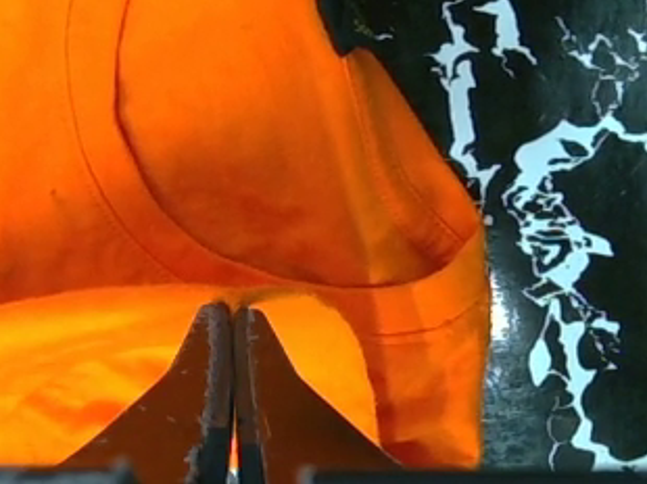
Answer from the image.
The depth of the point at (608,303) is 256 millimeters.
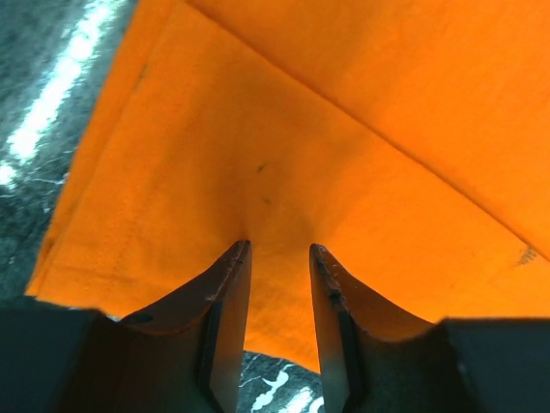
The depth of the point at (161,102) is 124 millimeters.
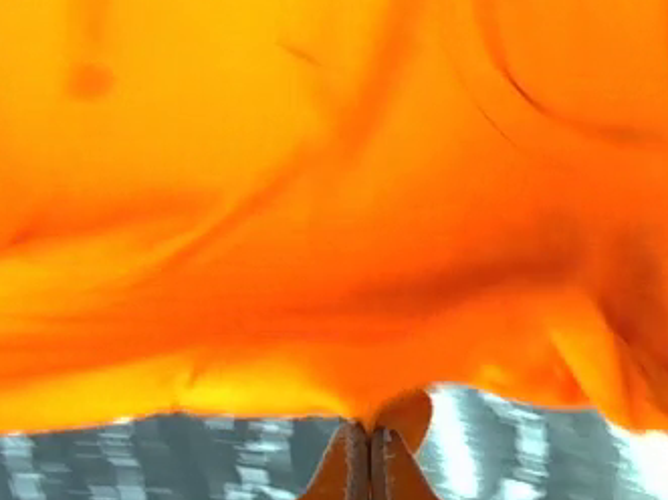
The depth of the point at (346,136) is 324 millimeters.
